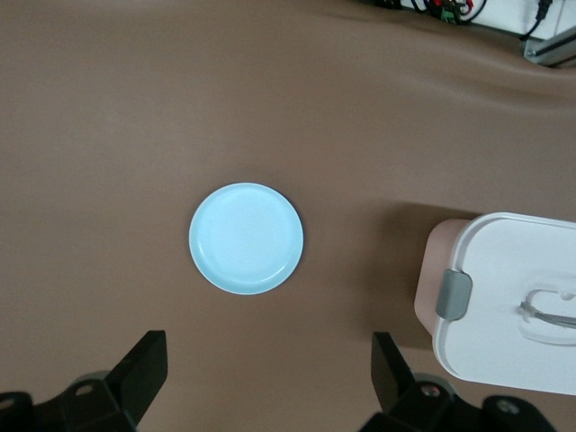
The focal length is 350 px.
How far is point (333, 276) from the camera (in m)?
0.608
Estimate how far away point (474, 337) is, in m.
0.468
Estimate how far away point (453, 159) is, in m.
0.595
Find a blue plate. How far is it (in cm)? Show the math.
Pixel: (247, 238)
Edge pixels: (188, 238), (303, 238)
Apparent span = 303 - 188 = 115 px
Real span ≈ 18.9 cm
Depth = focal length × real span / apparent span = 350 × 18.9 / 115 = 57.5 cm
